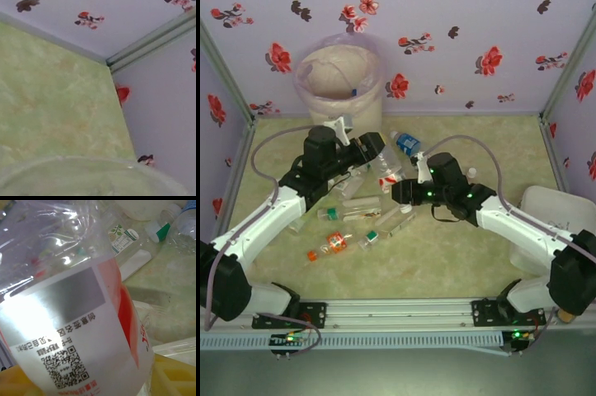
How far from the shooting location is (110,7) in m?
0.71

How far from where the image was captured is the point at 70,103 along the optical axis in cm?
65.0

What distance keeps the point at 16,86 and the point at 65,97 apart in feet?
0.38

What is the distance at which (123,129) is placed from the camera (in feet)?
2.53

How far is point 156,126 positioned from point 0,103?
413 millimetres

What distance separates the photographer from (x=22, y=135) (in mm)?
515

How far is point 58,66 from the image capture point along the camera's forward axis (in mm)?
668

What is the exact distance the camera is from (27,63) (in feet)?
1.97

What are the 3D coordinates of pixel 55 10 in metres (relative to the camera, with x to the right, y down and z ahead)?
(-0.077, -0.155, 0.668)

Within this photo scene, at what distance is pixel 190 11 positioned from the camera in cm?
79.1

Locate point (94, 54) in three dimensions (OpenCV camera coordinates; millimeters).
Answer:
(-8, -97, 833)

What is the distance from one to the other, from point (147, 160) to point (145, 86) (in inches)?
6.65

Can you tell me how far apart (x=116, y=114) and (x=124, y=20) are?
192 millimetres

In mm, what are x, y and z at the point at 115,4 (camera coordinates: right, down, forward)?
(32, -174, 702)

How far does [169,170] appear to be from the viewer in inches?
30.95

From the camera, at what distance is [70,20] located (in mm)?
707
